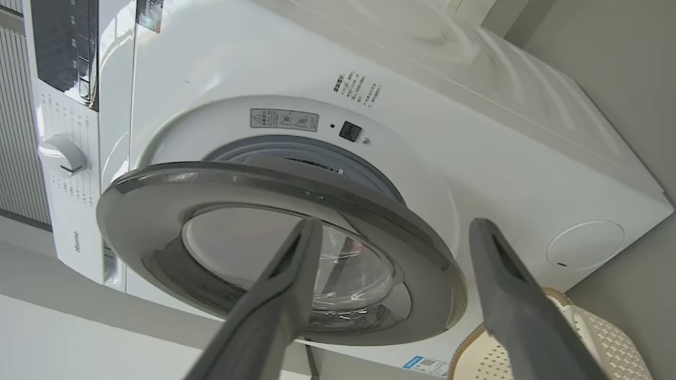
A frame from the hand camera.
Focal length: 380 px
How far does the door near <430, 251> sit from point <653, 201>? 0.339m.
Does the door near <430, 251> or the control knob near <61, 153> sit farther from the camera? The control knob.
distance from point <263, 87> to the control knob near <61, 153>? 0.283m.
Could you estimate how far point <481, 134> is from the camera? 0.426m.
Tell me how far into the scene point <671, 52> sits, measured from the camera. 0.581m.
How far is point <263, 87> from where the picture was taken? 0.428m.
